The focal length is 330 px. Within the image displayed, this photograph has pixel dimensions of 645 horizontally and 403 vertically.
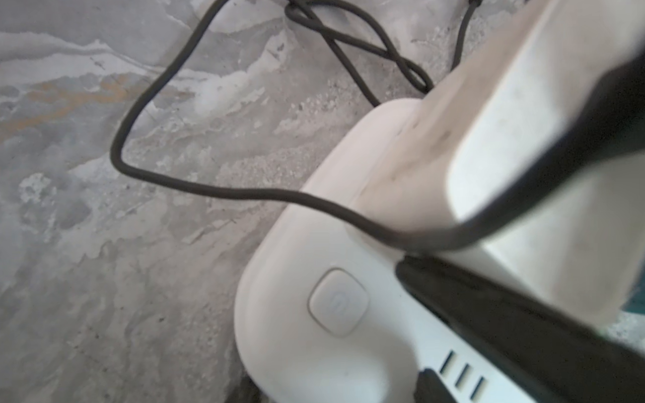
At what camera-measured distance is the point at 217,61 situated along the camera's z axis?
124mm

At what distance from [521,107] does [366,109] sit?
8.7 centimetres

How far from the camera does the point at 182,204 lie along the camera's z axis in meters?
0.118

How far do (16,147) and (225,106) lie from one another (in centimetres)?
6.4

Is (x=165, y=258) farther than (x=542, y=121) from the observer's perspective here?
Yes

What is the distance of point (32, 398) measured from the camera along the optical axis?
10.5cm

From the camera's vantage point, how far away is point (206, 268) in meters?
0.117

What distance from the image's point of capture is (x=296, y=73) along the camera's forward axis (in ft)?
0.427

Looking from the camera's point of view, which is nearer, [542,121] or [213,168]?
[542,121]

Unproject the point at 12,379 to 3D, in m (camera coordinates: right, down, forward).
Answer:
(-0.092, 0.049, 0.104)

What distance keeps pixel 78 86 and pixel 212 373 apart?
0.100 metres

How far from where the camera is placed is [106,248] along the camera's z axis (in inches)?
4.41

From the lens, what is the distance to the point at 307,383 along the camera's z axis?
3.58 inches

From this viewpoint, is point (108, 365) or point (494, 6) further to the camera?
point (494, 6)

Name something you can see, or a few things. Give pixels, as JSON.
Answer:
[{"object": "white block plug", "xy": [539, 141]}]

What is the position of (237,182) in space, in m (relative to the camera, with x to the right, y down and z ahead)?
(-0.030, -0.006, 0.122)

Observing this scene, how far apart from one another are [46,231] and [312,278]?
86 mm

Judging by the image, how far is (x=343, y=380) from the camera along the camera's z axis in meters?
0.093
